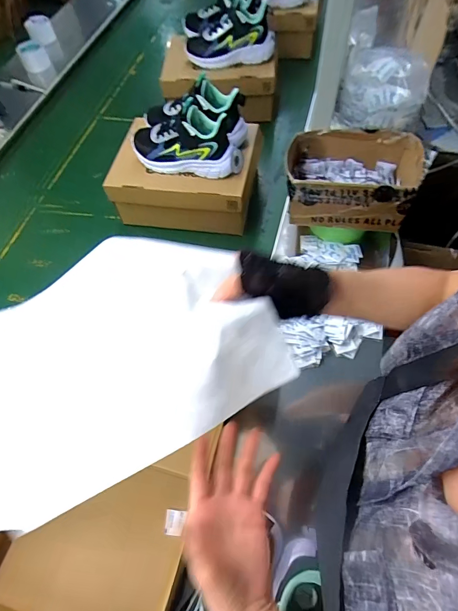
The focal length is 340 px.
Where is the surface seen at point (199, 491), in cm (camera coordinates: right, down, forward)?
(-2.7, 17.3, 29.4)

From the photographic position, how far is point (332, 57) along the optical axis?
0.846 meters

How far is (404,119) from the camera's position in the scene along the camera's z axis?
678mm

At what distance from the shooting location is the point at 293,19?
1187mm

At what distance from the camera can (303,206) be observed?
67.3cm

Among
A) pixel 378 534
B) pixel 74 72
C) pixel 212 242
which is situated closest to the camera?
pixel 378 534

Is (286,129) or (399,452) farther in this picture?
(286,129)

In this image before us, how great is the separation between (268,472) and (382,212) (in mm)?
531

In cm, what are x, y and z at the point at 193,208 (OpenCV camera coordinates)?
(-7.5, -20.3, 76.6)

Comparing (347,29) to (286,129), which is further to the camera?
(286,129)

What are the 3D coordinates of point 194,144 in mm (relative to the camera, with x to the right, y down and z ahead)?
(-66, -310, 707)

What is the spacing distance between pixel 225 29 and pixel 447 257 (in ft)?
2.708

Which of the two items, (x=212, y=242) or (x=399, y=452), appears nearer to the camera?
(x=399, y=452)

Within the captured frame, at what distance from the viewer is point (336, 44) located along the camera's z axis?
79.8 cm

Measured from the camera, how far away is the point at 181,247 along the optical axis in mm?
393

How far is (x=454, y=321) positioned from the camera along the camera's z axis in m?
0.294

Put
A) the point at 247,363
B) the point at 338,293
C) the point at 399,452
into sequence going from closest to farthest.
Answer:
1. the point at 399,452
2. the point at 247,363
3. the point at 338,293

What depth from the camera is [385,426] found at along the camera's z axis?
10.05 inches

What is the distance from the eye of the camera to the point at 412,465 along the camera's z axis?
0.217 m

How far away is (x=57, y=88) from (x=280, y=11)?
0.747 m

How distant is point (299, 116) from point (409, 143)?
0.550 m

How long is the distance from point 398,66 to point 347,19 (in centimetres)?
17.3

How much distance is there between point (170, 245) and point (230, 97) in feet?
1.616
